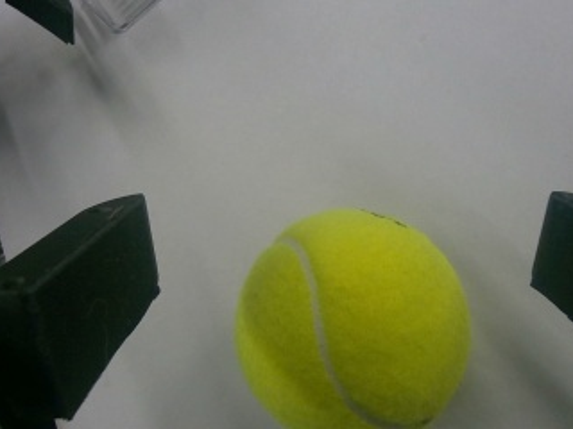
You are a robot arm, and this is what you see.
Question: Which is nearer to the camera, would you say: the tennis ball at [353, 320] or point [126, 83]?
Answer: I'd say the tennis ball at [353, 320].

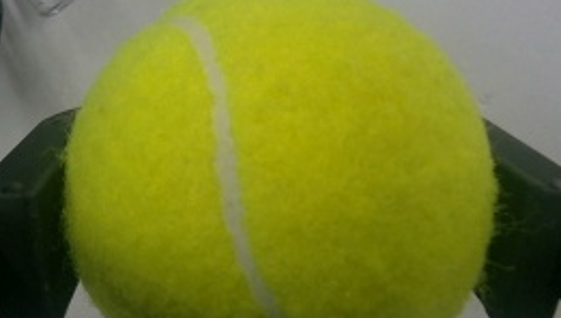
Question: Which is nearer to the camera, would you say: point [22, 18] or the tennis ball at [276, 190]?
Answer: I'd say the tennis ball at [276, 190].

